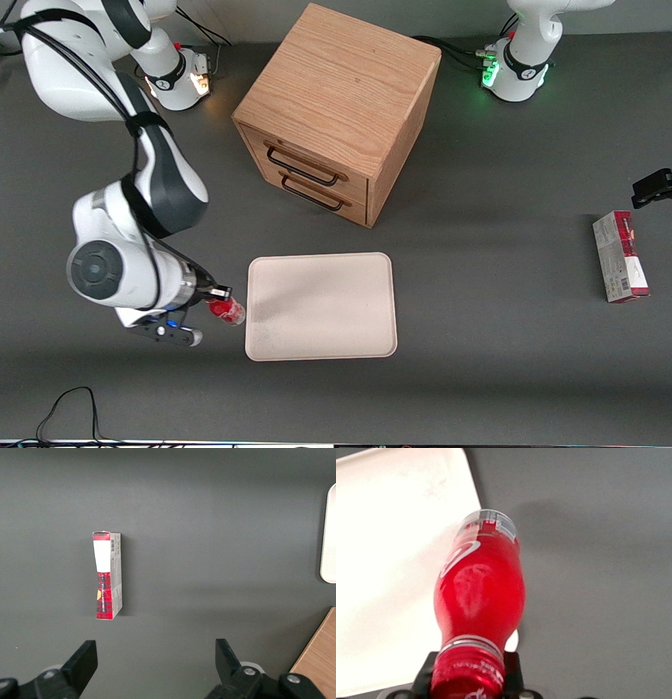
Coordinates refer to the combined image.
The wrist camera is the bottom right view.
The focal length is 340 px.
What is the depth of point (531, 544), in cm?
36.6
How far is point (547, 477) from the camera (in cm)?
34.6
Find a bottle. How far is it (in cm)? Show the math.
Location: (477, 589)
Opposite edges: (435, 610), (517, 626)
Apparent span = √((517 − 435)² + (626 − 610)²) = 84 px
Physical span ≈ 4.0 cm
Depth = focal length × physical span ÷ apparent span = 340 × 4.0 ÷ 84 = 16.2 cm
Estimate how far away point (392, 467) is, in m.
0.346
